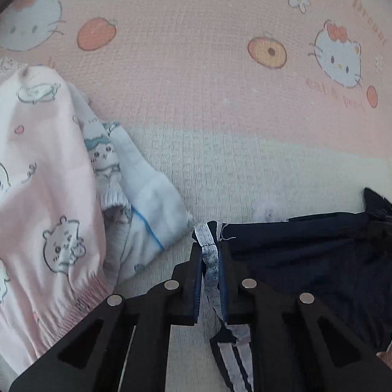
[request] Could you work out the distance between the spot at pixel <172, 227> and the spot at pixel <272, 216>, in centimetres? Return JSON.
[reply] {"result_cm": 9.8}
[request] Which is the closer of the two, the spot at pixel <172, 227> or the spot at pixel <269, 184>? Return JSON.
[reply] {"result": "spot at pixel <172, 227>"}
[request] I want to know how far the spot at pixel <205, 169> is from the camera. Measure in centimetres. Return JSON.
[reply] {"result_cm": 17.1}
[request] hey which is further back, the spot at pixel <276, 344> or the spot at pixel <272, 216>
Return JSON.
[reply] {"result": "spot at pixel <272, 216>"}
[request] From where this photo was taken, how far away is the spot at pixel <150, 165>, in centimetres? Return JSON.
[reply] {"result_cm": 16.4}
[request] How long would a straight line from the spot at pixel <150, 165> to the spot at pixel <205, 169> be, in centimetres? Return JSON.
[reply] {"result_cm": 5.0}
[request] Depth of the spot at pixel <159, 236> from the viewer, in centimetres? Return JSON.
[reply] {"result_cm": 13.9}
